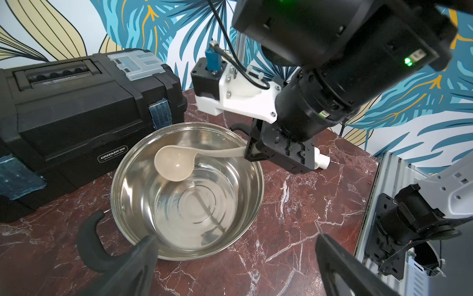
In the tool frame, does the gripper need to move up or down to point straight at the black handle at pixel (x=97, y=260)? down
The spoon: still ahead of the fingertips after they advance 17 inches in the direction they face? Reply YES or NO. NO
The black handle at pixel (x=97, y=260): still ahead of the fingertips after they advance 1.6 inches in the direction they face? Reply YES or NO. YES
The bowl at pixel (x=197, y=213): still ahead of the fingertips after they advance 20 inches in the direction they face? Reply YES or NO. NO
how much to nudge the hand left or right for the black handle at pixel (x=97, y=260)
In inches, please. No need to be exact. left: 7
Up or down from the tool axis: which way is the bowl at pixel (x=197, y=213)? down
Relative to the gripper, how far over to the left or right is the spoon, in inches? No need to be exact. left: 5
